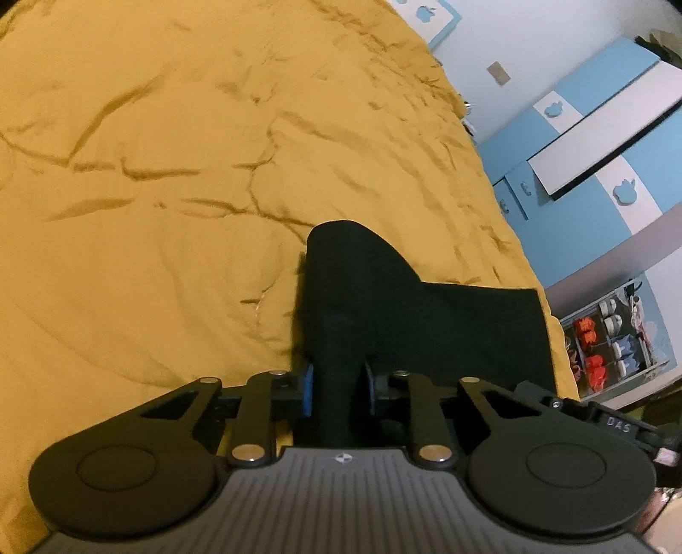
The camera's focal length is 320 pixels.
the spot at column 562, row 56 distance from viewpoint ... 1203 millimetres
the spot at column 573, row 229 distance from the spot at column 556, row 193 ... 227 millimetres
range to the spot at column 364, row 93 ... 468 millimetres
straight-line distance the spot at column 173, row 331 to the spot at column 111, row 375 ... 37 millimetres
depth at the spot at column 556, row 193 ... 1281 millimetres
